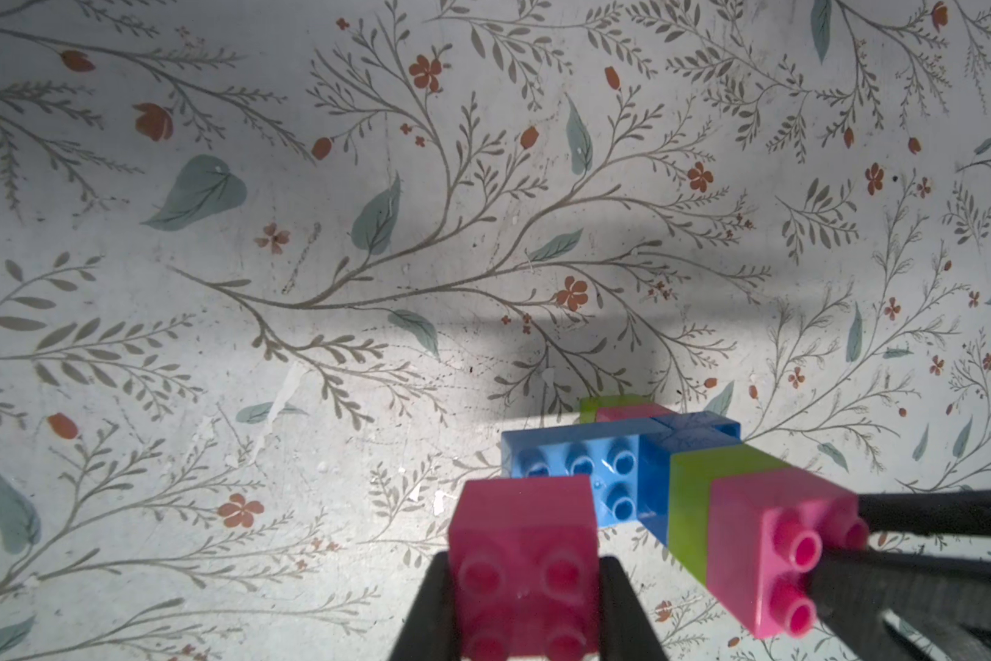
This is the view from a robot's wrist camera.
the pink lego brick at (522,534) breadth: 29 mm
range to the pink lego brick at (522,534): 84 mm
